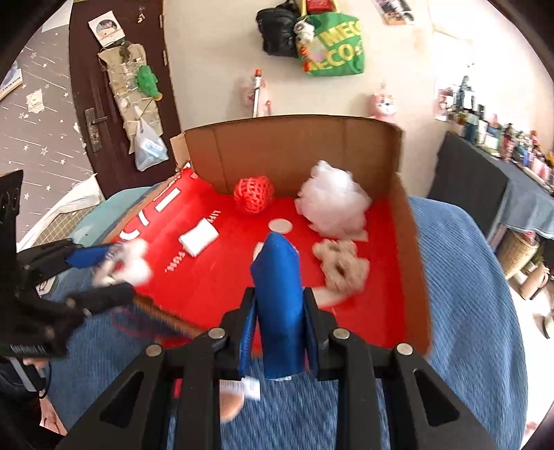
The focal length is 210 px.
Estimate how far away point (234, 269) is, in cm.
24.3
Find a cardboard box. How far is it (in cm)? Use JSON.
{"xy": [279, 147], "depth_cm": 30.2}
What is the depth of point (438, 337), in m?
0.147
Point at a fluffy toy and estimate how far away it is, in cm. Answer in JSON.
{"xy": [345, 271], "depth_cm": 19.7}
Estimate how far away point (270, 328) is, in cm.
9.5
